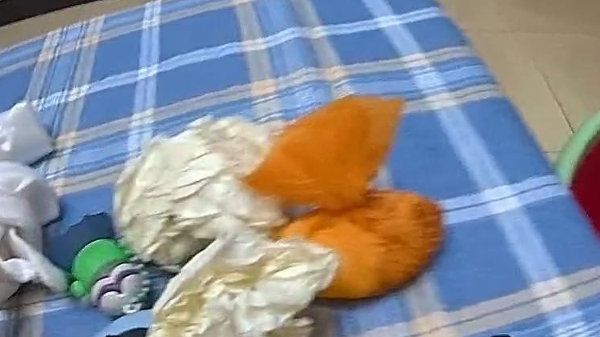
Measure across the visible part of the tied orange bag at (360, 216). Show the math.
Actual span ≈ 6.5 cm
Edges: (309, 114), (396, 287)
Span in the image = √((396 − 309)² + (287 − 114)²) = 194 px
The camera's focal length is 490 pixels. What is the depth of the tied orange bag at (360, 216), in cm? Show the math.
Depth = focal length × actual span ÷ span in the image = 490 × 6.5 ÷ 194 = 16.4 cm
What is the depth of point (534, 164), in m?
0.201
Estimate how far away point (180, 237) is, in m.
0.163
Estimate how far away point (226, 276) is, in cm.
13.4
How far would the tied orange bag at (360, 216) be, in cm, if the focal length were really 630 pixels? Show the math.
Depth = focal length × actual span ÷ span in the image = 630 × 6.5 ÷ 194 = 21.1 cm
